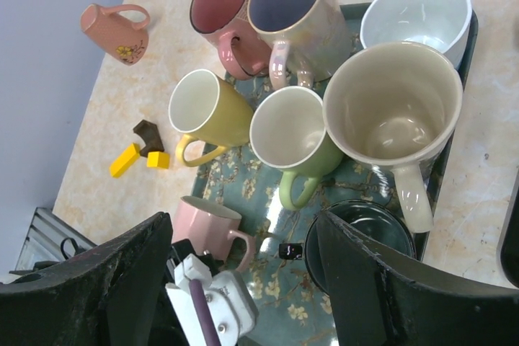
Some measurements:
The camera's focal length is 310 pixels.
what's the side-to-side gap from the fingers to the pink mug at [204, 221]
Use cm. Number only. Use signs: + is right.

-5.1

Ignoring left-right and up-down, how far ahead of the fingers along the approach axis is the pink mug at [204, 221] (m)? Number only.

0.112

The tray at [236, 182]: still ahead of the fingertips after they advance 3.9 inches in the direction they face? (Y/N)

Y

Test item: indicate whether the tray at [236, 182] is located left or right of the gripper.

left

